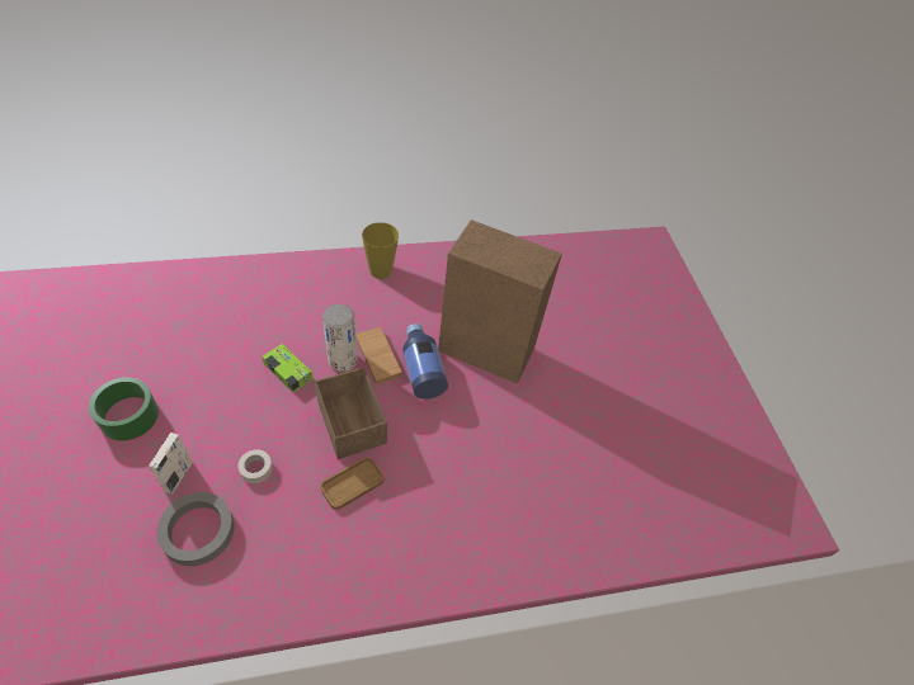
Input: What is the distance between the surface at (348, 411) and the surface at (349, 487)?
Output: around 143 millimeters
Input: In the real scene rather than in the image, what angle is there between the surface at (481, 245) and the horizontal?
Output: around 0 deg
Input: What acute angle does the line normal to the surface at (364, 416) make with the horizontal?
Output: around 89 deg
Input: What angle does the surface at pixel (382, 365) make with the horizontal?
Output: around 0 deg
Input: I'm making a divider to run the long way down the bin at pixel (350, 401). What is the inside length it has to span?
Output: around 111 millimeters
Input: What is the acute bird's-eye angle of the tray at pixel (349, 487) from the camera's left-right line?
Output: around 35 deg
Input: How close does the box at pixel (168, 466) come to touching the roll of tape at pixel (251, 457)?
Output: around 77 millimeters
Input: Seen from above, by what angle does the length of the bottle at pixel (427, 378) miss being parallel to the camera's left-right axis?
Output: around 76 deg
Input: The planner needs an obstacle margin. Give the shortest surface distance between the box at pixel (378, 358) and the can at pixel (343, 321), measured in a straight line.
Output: around 12 millimeters
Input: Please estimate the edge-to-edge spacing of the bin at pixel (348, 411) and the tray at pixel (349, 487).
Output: around 17 millimeters
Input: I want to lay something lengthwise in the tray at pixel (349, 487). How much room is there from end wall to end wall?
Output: around 89 millimeters
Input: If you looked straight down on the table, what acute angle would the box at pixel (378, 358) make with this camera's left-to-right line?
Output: around 66 deg
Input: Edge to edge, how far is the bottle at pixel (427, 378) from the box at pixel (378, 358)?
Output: around 12 millimeters
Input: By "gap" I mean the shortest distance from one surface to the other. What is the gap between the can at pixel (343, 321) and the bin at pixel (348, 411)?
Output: around 45 millimeters
